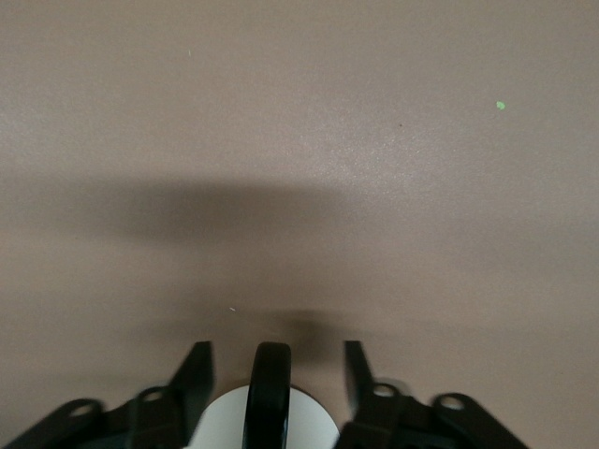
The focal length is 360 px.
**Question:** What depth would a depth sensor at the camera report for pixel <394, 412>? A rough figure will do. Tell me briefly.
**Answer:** The camera is separated from pixel <394, 412> by 10 cm.

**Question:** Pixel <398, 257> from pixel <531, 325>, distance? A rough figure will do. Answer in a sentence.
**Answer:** The vector from pixel <398, 257> to pixel <531, 325> has a length of 9 cm.

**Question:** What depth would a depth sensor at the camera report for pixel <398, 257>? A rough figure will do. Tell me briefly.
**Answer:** The image puts pixel <398, 257> at a depth of 20 cm.

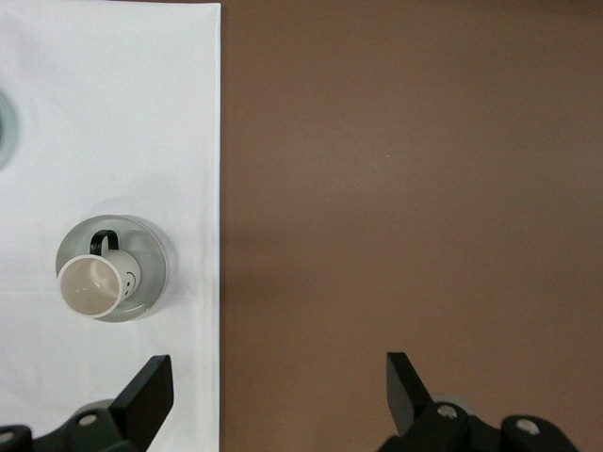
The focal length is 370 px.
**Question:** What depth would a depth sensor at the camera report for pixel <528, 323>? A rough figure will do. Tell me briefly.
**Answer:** The camera is separated from pixel <528, 323> by 65 cm.

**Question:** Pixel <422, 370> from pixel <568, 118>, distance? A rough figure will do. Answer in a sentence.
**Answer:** The vector from pixel <422, 370> to pixel <568, 118> has a length of 51 cm.

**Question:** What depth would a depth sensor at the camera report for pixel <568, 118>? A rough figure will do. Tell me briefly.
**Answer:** The image puts pixel <568, 118> at a depth of 62 cm.

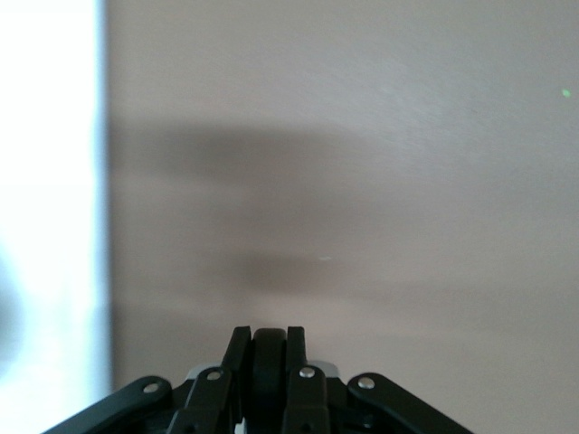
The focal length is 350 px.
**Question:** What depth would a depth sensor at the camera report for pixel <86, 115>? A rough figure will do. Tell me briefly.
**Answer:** The camera is separated from pixel <86, 115> by 23 cm.

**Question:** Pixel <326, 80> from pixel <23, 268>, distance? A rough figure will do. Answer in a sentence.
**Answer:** The vector from pixel <326, 80> to pixel <23, 268> has a length of 26 cm.

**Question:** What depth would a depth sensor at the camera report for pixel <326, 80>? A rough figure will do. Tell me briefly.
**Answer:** The image puts pixel <326, 80> at a depth of 22 cm.

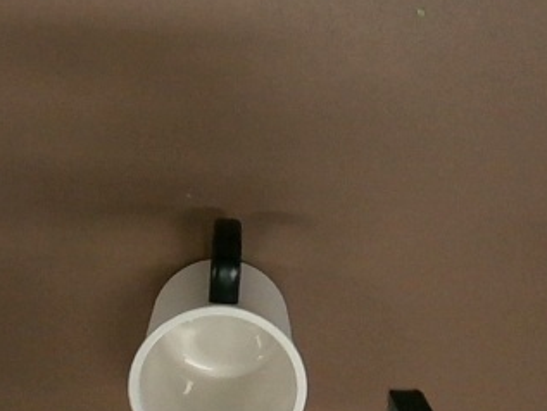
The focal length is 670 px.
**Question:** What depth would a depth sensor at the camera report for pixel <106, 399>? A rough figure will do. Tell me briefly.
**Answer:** The camera is separated from pixel <106, 399> by 46 cm.

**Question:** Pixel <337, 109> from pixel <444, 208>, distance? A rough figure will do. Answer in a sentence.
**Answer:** The vector from pixel <337, 109> to pixel <444, 208> has a length of 9 cm.

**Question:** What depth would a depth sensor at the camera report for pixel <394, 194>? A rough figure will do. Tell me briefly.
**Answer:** The image puts pixel <394, 194> at a depth of 42 cm.

